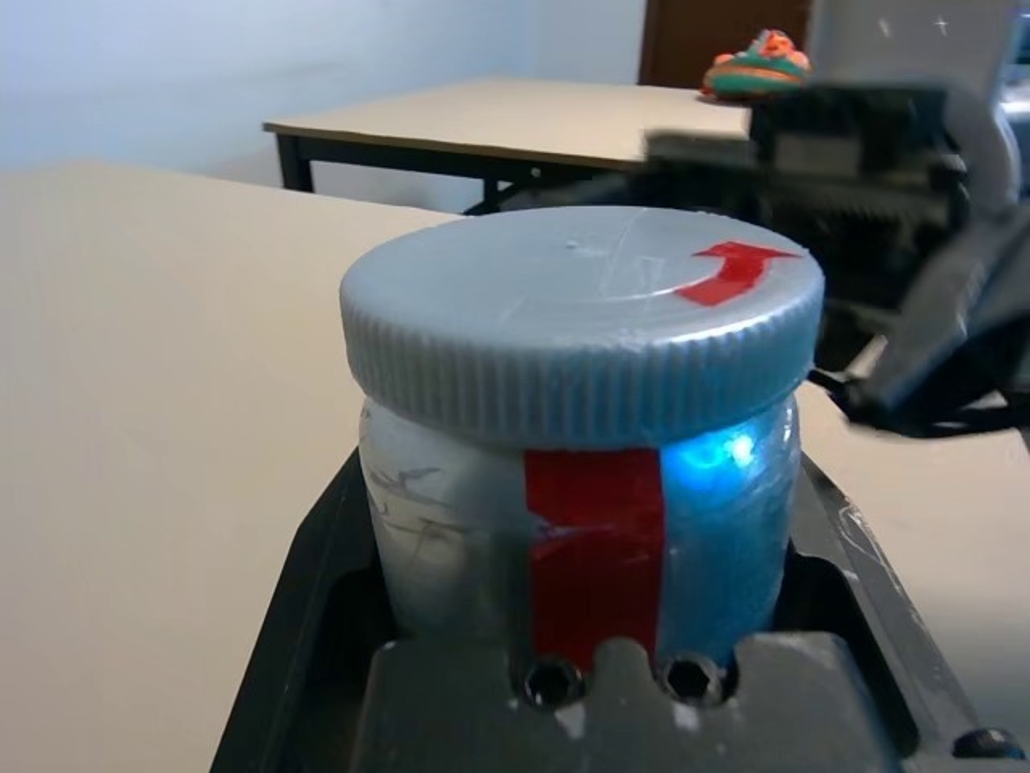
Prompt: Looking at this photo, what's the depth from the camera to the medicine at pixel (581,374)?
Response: 6.0 centimetres

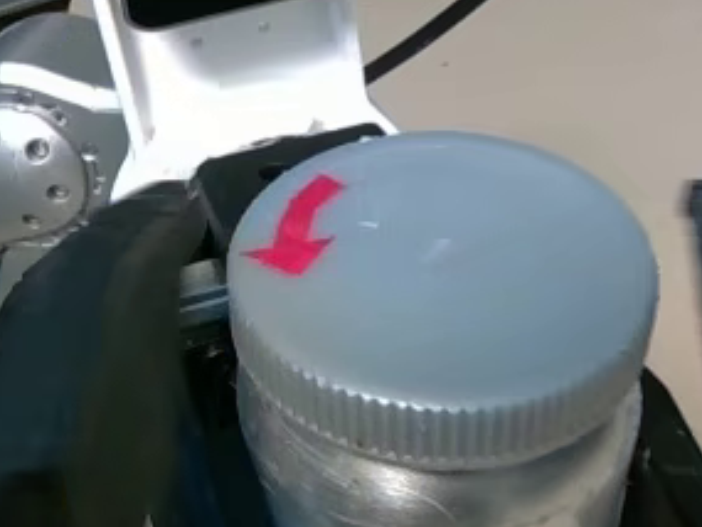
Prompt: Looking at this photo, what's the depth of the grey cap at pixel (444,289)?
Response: 11.5 centimetres

